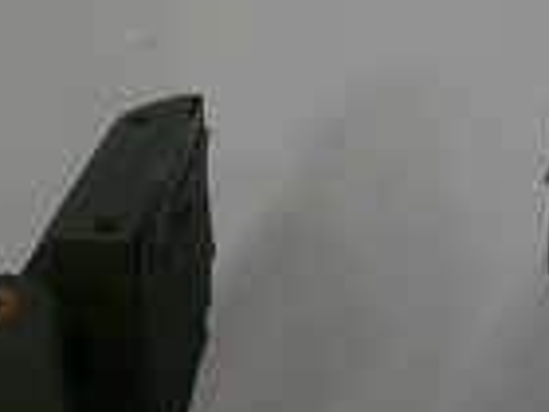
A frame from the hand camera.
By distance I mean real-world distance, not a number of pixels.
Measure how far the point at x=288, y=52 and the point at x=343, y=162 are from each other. About 21 mm
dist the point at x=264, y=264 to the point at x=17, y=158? About 43 mm
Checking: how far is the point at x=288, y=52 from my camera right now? About 143 mm
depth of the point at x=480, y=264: About 136 mm
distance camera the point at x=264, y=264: About 136 mm
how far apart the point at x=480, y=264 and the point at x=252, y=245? About 37 mm
